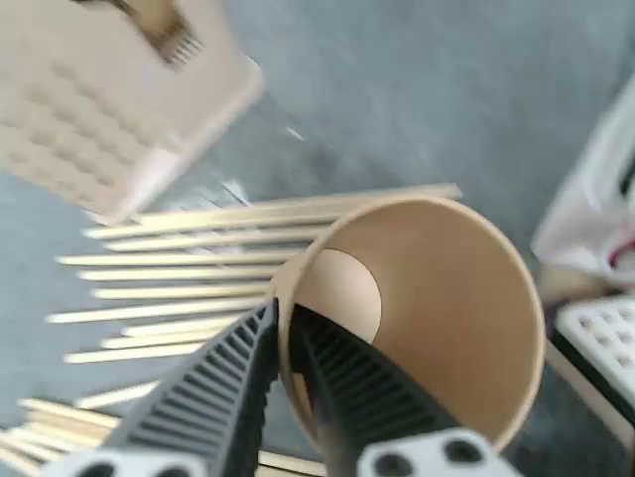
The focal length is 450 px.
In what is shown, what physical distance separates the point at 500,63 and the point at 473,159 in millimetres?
61

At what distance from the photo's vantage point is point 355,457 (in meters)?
0.076

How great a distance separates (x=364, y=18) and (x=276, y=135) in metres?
0.095

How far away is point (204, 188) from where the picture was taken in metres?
0.280

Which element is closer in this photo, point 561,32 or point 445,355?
point 445,355

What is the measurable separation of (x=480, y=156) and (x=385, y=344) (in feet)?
0.390

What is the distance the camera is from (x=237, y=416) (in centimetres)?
8.6

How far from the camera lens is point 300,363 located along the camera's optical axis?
0.384 ft

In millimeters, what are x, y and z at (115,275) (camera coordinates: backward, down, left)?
(-277, 22, 123)

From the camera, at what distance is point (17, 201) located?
1.019 feet

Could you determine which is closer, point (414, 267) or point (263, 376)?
point (263, 376)

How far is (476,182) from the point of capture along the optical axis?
24.5 cm

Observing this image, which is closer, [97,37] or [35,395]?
[97,37]

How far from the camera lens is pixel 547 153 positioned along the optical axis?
24.0 centimetres

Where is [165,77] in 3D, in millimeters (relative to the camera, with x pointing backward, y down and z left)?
(-232, -84, 78)

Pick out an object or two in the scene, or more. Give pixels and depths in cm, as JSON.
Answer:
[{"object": "tan paper cup", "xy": [437, 298], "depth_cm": 17.4}]

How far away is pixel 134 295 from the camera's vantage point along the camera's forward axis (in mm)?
271

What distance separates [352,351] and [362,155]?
174 mm
